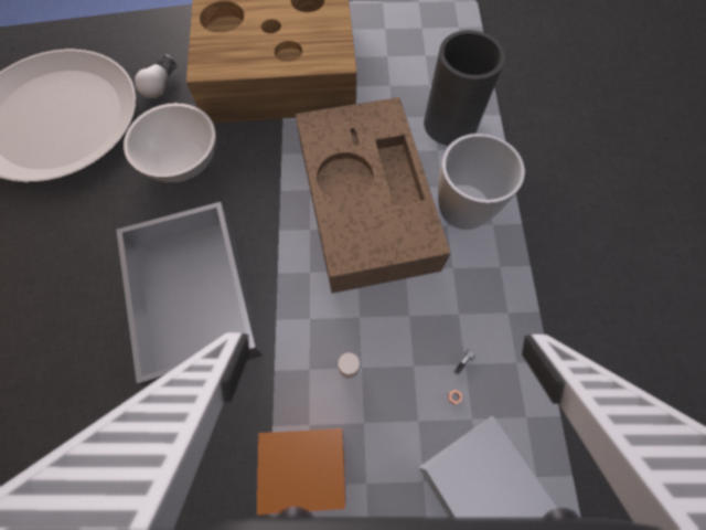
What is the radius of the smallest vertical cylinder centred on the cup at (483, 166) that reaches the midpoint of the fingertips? 20.8 centimetres
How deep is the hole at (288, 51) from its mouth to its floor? 0.8 centimetres
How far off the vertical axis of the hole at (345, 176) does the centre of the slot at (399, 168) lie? 4.8 centimetres
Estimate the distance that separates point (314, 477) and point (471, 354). 15.8 centimetres
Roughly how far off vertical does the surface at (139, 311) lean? 0°
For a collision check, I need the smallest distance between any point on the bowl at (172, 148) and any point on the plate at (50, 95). 2.4 centimetres
